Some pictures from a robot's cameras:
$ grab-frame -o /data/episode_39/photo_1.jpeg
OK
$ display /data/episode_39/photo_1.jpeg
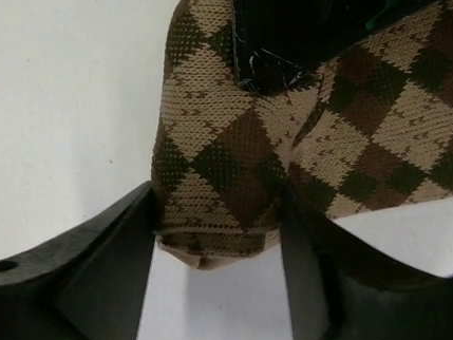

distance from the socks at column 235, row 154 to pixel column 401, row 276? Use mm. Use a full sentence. The segment joining the socks at column 235, row 154 and pixel column 401, row 276 has a length of 71mm.
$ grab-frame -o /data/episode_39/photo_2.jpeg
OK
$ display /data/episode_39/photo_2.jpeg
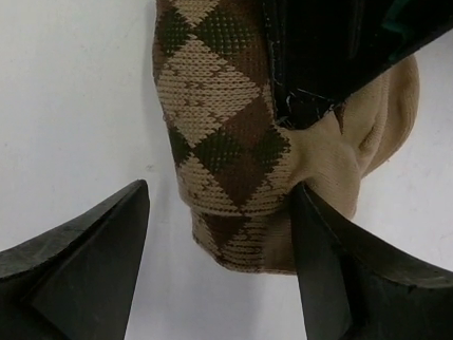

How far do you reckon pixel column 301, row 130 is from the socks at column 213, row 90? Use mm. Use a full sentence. The direct distance between pixel column 301, row 130 and the socks at column 213, row 90 works out to 33mm.
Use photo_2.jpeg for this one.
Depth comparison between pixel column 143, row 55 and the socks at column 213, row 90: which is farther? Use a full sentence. In terms of distance to the camera, between pixel column 143, row 55 and the socks at column 213, row 90 the larger belongs to pixel column 143, row 55.
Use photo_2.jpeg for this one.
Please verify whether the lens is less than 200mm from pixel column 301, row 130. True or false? True
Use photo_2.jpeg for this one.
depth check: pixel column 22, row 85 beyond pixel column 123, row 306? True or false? True
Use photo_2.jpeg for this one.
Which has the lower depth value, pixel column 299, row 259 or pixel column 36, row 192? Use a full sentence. For pixel column 299, row 259 versus pixel column 36, row 192, closer to the camera is pixel column 299, row 259.
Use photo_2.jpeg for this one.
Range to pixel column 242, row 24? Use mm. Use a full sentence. Pixel column 242, row 24 sits 119mm from the camera.
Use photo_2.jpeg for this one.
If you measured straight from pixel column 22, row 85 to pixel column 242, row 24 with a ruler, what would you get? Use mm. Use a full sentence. The Euclidean distance from pixel column 22, row 85 to pixel column 242, row 24 measures 94mm.
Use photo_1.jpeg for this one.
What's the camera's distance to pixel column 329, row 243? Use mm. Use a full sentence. The distance between the camera and pixel column 329, row 243 comes out to 91mm.
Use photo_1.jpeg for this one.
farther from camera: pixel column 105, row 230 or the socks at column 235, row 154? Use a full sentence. Comparing pixel column 105, row 230 with the socks at column 235, row 154, the object at greater depth is the socks at column 235, row 154.
